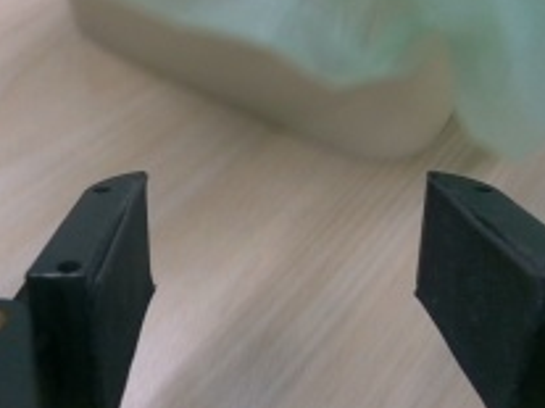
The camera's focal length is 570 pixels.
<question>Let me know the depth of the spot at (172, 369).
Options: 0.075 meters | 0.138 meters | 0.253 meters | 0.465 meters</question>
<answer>0.138 meters</answer>
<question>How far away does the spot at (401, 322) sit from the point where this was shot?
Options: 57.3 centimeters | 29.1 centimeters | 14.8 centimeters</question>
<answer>14.8 centimeters</answer>
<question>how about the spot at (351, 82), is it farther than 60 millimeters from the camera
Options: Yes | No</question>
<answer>Yes</answer>
